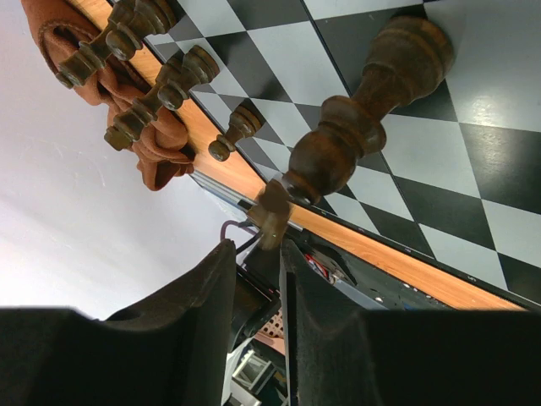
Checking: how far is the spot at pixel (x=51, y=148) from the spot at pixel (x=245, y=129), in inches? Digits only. 19.2
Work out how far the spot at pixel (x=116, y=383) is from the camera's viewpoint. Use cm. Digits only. 4.7
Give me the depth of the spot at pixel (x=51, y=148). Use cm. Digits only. 54.3
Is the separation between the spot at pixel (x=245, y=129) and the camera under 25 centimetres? yes
